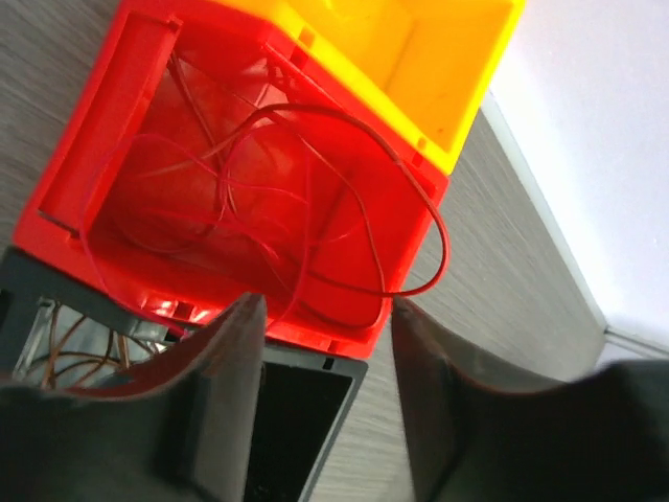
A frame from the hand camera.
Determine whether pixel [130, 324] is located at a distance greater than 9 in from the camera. no
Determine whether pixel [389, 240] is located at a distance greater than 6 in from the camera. yes
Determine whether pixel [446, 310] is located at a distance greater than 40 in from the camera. no
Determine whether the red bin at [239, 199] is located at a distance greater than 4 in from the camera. yes
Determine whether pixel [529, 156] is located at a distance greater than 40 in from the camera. no
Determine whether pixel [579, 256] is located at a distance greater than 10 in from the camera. yes
